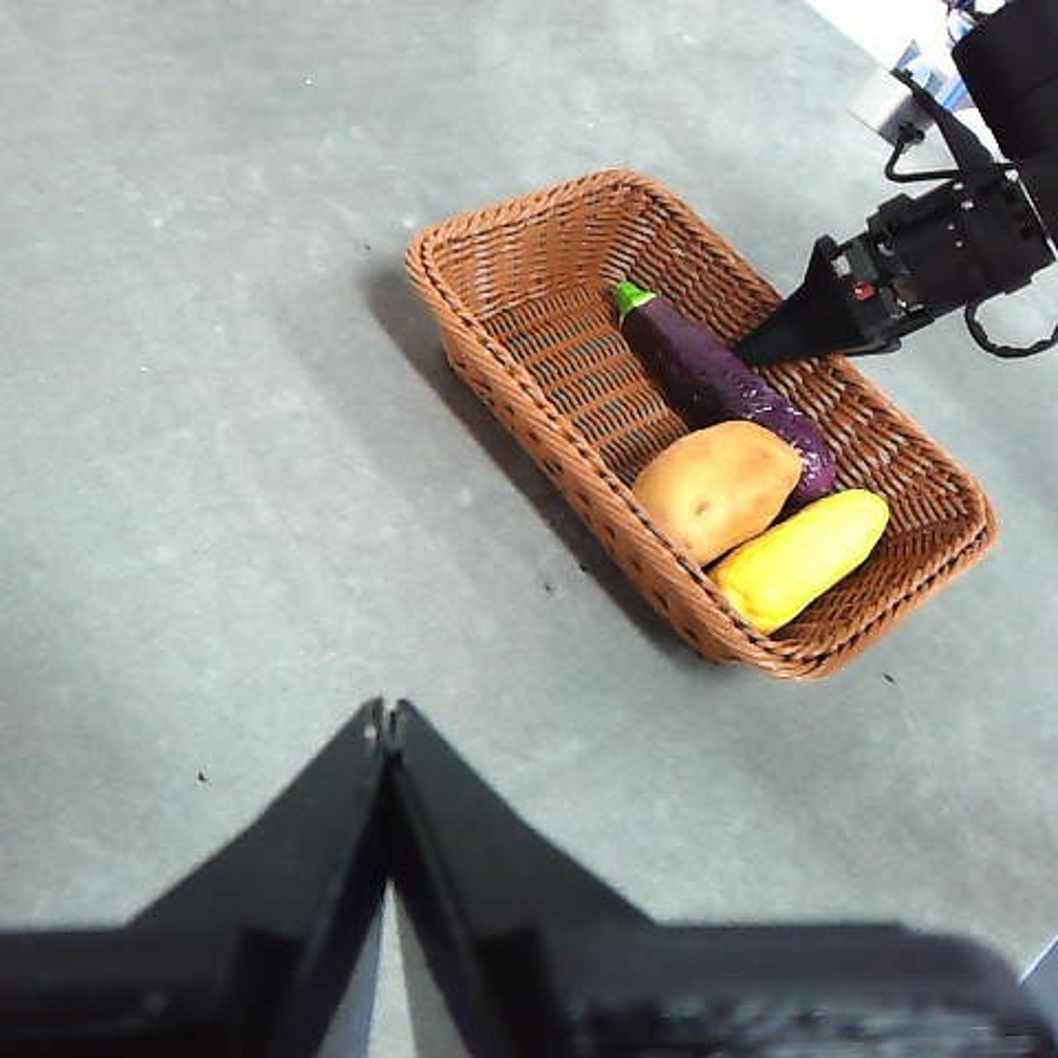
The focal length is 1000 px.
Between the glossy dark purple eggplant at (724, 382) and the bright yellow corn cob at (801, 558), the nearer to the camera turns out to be the bright yellow corn cob.
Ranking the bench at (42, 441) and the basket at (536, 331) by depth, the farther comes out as the basket.
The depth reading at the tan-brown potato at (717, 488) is 47.1 cm.
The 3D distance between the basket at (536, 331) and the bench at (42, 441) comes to 28.1 cm.
